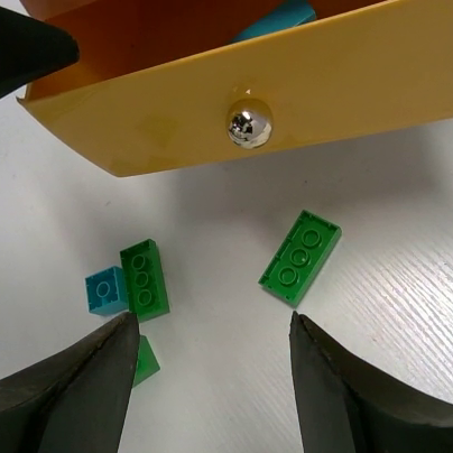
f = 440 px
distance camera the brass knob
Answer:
About 7.9 inches.
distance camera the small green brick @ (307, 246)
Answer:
About 12.4 inches.
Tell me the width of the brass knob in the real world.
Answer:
About 0.8 inches.
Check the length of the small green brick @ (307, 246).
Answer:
About 2.5 inches.
